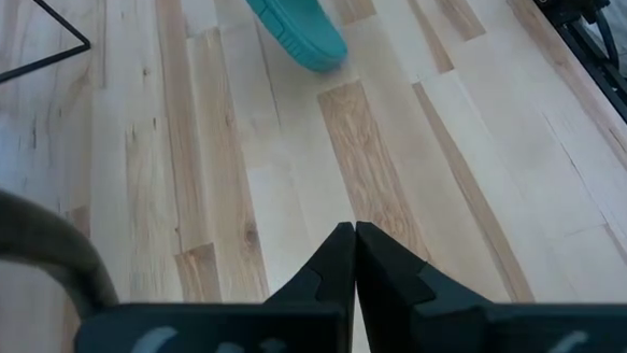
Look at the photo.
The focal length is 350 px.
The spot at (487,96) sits 310 mm from the camera.
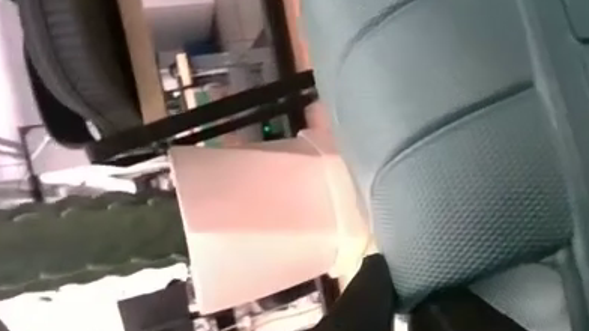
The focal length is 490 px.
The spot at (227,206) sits 361 mm from the camera.
